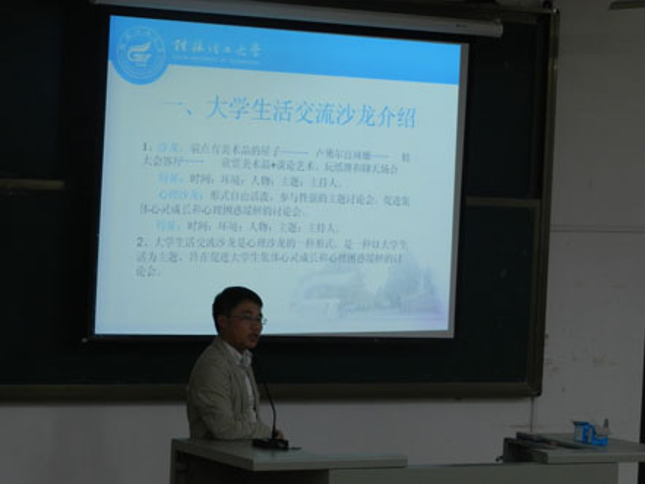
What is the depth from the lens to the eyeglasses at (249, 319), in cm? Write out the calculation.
Opposite edges: (229, 315), (266, 321)
Physical size across the view ≈ 15.0 cm
Size in pixels = √((266 - 229)² + (321 - 315)²) = 37 px
Focal length ≈ 2430 px
Depth = focal length · physical size / size in pixels = 2430 · 15.0 / 37 = 985.1 cm
